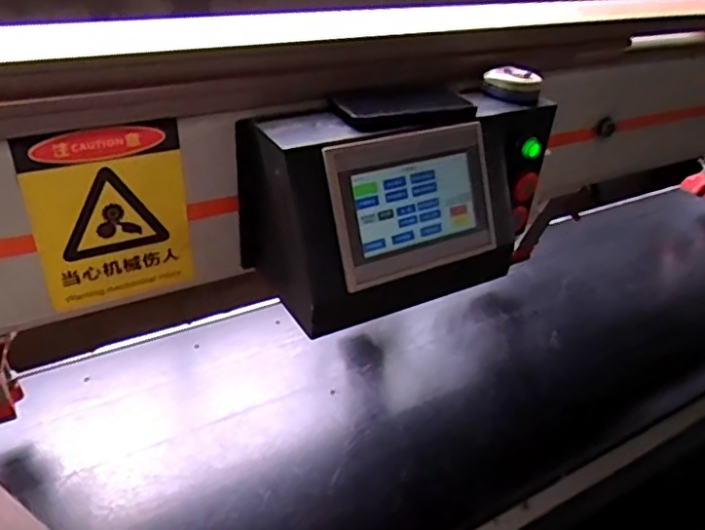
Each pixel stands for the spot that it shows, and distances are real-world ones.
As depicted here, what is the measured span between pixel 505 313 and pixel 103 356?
0.713 meters

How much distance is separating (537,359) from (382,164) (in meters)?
0.641

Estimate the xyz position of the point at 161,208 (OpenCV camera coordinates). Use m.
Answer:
(-0.198, -0.058, 0.618)

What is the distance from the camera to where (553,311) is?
1.209 meters

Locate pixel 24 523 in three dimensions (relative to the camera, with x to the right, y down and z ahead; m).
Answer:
(-0.375, 0.296, 0.683)

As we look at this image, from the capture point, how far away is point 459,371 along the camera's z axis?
103.5 centimetres

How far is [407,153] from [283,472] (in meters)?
0.468

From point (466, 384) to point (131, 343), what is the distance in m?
0.566

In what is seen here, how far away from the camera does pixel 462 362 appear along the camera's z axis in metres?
1.052

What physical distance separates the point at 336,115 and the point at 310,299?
0.194 metres

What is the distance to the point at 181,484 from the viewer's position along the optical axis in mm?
786

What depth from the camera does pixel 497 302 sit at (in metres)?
1.178

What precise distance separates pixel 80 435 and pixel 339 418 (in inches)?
14.52

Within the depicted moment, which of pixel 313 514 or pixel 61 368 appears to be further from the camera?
pixel 61 368

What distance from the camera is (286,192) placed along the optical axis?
574 millimetres

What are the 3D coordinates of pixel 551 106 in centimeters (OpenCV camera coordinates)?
(23.7, -18.8, 71.1)

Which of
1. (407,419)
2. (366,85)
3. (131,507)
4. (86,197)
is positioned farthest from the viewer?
(407,419)

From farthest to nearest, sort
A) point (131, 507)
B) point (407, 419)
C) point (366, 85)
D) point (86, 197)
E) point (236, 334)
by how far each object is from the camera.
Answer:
point (236, 334), point (407, 419), point (131, 507), point (366, 85), point (86, 197)

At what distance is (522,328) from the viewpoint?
111.6 cm

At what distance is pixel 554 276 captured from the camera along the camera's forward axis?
49.52 inches

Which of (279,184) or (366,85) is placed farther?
(366,85)

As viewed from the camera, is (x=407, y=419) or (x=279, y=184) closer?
(x=279, y=184)

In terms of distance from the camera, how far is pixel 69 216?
57.4 cm
